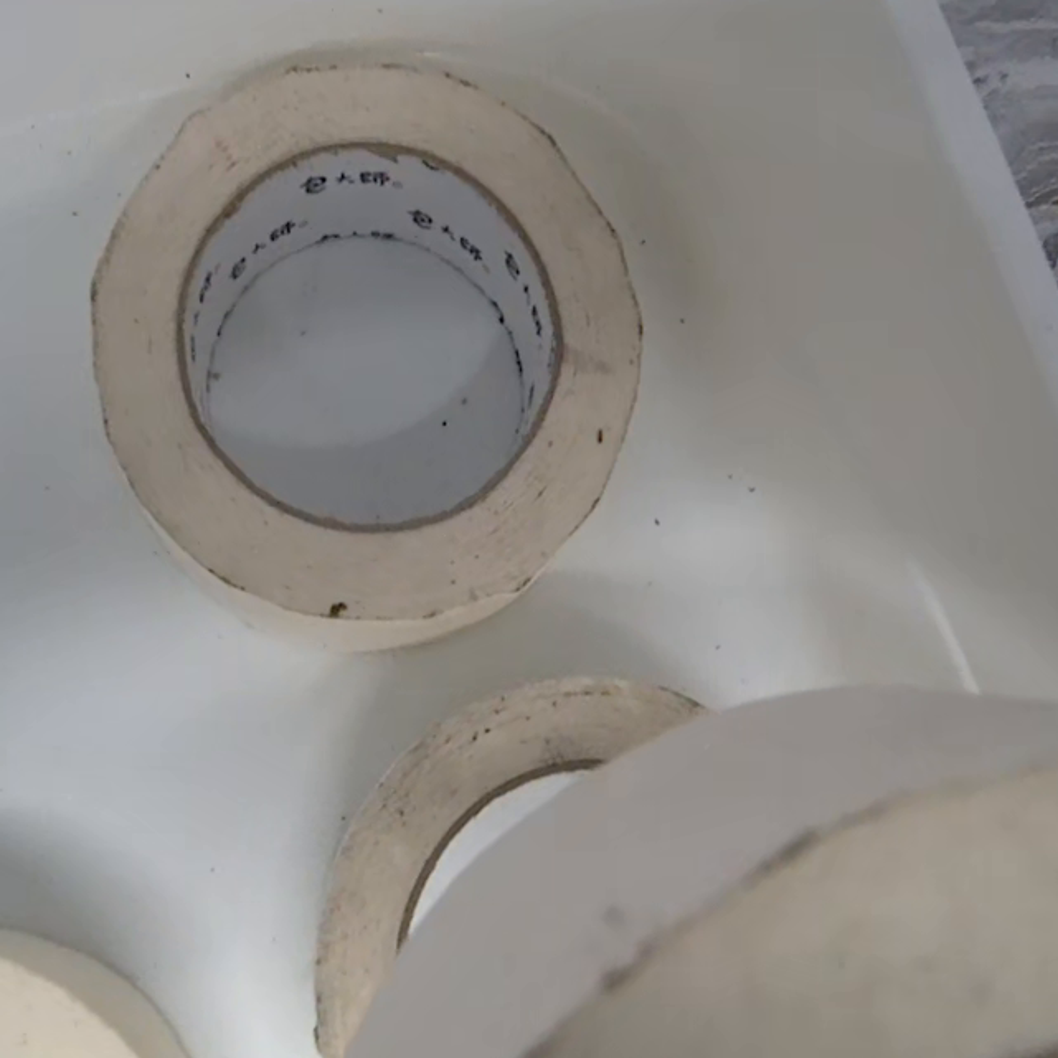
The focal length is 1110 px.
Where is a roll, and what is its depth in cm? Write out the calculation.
Pixel: (344, 149)
Edges: (196, 569), (534, 123)
Size in the image = sqrt((534 - 196)^2 + (569 - 123)^2) = 560 px
Physical size: about 11.9 cm
Depth = focal length * physical size / size in the image = 1110 * 11.9 / 560 = 23.6 cm
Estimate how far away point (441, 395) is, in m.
0.272
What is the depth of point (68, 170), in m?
0.268
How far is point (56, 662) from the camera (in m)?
0.256
